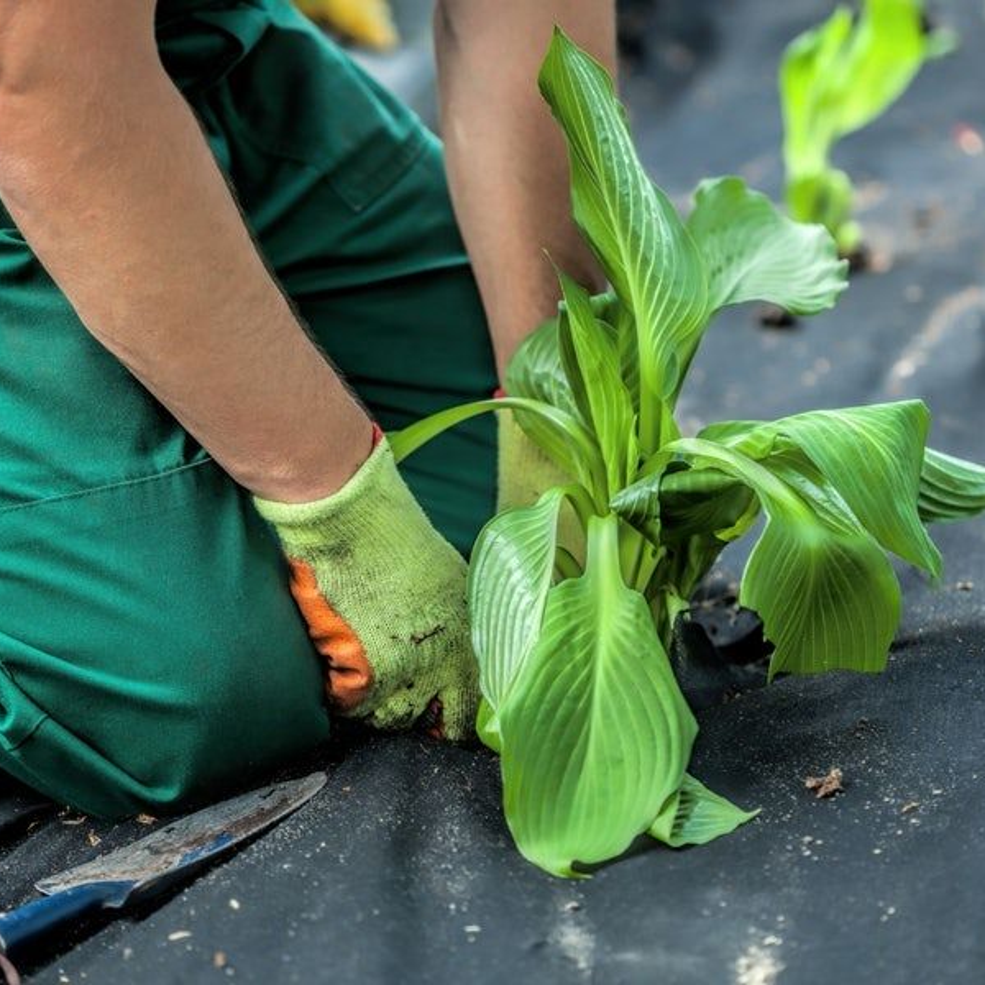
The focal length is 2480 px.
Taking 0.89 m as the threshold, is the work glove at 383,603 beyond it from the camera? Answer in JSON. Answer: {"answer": true}
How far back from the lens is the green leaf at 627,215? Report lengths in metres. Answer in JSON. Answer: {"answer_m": 1.21}
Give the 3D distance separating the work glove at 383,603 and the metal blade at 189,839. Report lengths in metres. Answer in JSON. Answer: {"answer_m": 0.15}
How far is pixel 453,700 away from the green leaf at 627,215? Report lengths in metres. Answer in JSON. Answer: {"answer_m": 0.27}
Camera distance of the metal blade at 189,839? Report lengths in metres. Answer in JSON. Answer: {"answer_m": 1.21}
